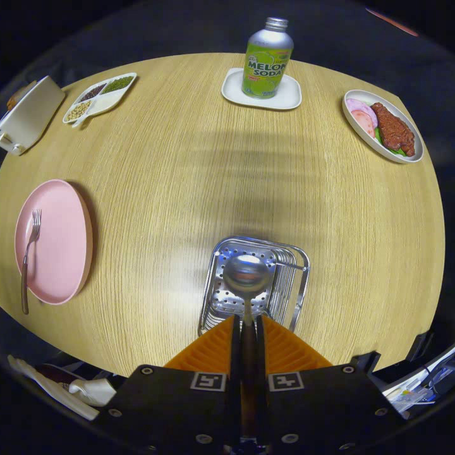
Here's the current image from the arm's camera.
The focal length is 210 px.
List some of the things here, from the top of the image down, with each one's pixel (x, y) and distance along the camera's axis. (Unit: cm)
1. white square plate: [288, 96]; 26.4 cm
2. brown meat patty: [395, 134]; 25.1 cm

